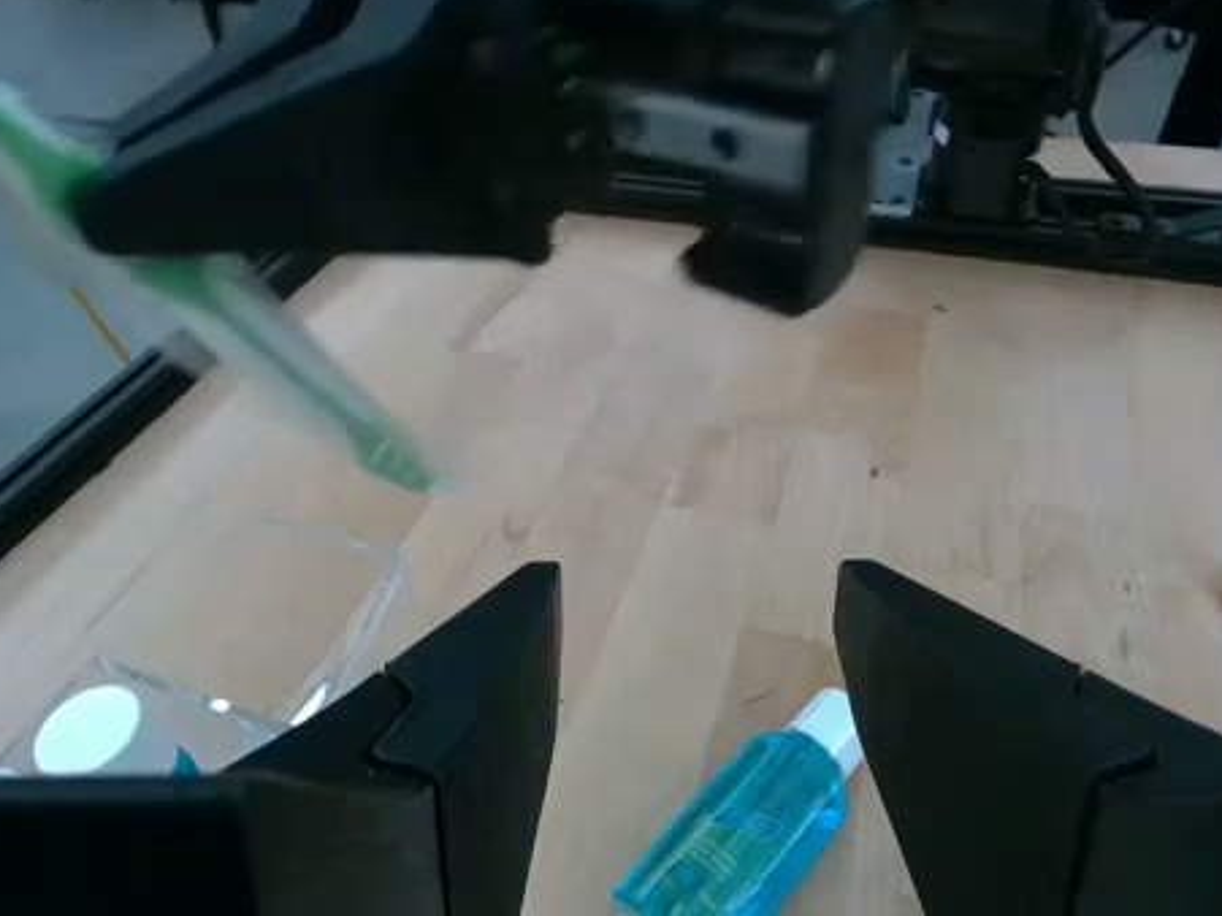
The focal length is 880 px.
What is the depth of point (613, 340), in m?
0.447
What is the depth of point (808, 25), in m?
0.123
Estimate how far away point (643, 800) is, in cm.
26.6
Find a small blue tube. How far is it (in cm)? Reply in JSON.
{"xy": [743, 814], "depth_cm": 24.2}
